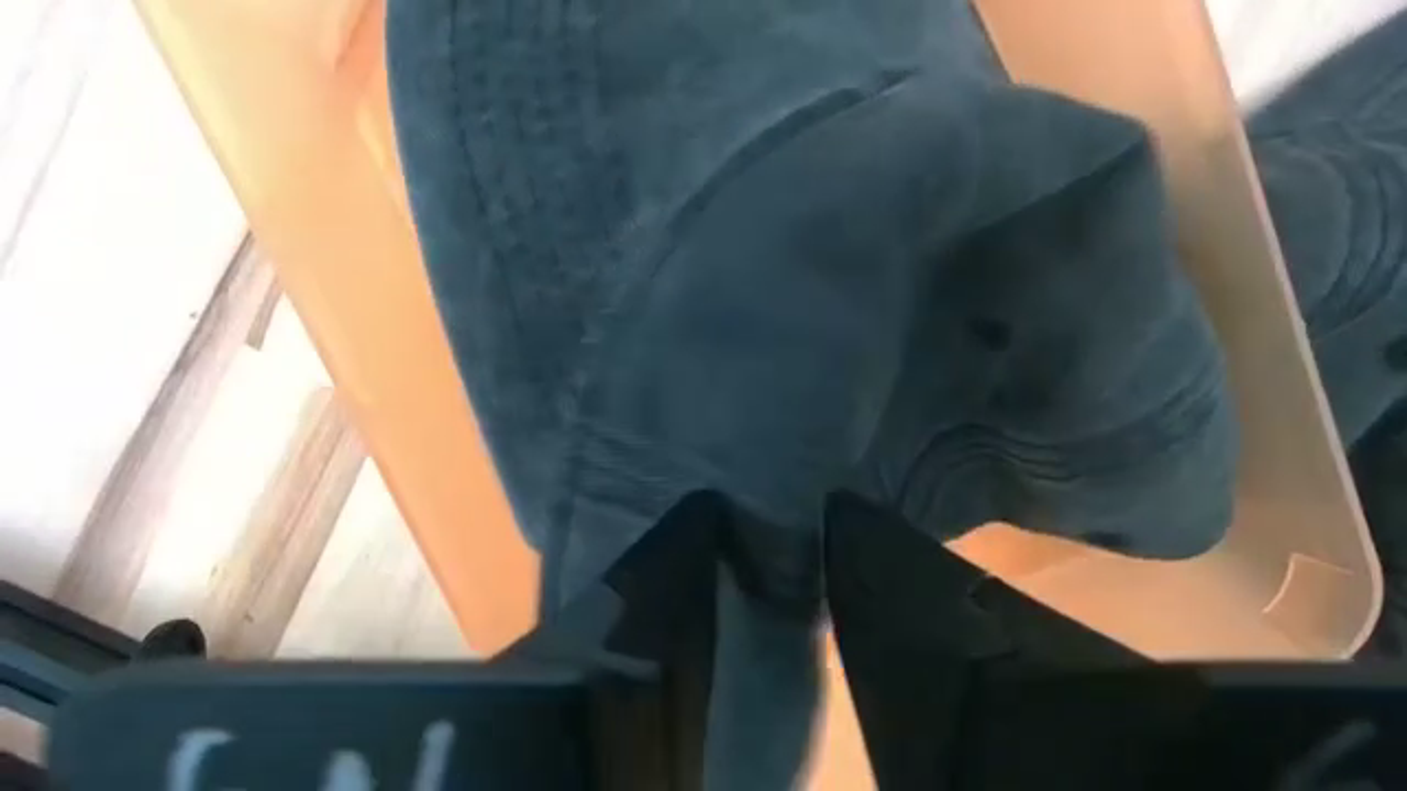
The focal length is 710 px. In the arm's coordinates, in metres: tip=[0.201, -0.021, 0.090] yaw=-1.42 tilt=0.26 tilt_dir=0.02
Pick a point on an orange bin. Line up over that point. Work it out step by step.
Orange bin: at (275, 62)
Spot straight below the gripper: (732, 434)
Error right in the image: about -0.128 m
Error up in the image: about 0.107 m
Image right, in the arm's axes = (cos(yaw), sin(yaw)) = (cos(-1.42), sin(-1.42)) = (0.150, -0.989)
Image up, in the arm's axes = (-sin(yaw), cos(yaw)) = (0.989, 0.150)
Move = error right * image right + error up * image up = -0.128 * (0.150, -0.989) + 0.107 * (0.989, 0.150) = (0.087, 0.143) m
Goal = tip + move = (0.201, -0.021) + (0.087, 0.143) = (0.288, 0.122) m
Distance to move = sqrt(0.087^2 + 0.143^2) = 0.167 m
Lined up to begin with (within 0.02 m)? 0.167 >= 0.02, so no
